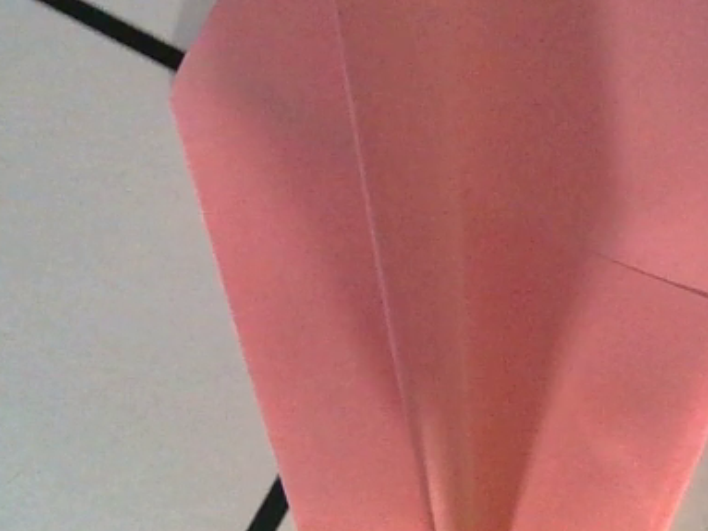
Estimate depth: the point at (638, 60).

That's 107 mm.

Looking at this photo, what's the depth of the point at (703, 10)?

106 mm.

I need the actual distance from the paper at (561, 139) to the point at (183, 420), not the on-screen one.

Roughly 70 mm in a straight line.

